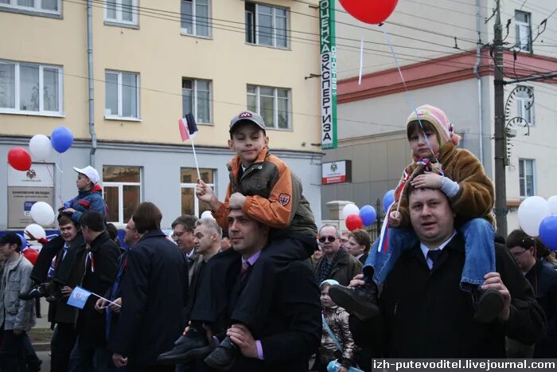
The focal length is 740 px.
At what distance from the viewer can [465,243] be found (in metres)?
3.83

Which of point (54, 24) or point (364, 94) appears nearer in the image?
point (54, 24)

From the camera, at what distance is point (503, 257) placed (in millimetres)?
3799

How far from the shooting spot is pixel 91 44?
22.1m

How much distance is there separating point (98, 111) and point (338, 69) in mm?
17079

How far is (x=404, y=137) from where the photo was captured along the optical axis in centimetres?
3250

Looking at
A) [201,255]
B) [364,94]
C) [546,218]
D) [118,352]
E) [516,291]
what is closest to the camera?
[516,291]

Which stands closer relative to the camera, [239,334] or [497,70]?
[239,334]

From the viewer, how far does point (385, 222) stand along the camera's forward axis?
404 centimetres

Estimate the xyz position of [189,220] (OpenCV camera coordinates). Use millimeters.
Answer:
(-1060, 409, 8836)

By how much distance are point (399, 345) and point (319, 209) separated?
23.5 m

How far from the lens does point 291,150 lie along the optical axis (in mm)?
26625

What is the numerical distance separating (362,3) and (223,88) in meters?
20.8

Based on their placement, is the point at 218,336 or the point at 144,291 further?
the point at 144,291

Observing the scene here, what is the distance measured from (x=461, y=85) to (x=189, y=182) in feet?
43.4

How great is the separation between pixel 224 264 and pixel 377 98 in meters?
31.0

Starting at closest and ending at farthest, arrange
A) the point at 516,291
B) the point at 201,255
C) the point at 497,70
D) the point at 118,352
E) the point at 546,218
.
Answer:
1. the point at 516,291
2. the point at 118,352
3. the point at 201,255
4. the point at 546,218
5. the point at 497,70

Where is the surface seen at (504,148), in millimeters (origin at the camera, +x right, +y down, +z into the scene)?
(6440, -1068, 21109)

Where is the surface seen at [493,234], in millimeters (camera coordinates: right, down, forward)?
(1113, 251, 3822)

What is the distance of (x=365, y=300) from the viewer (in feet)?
12.9

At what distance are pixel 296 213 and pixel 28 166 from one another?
1293 centimetres

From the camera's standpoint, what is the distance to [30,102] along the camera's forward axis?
2162 centimetres

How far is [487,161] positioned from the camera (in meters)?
29.9
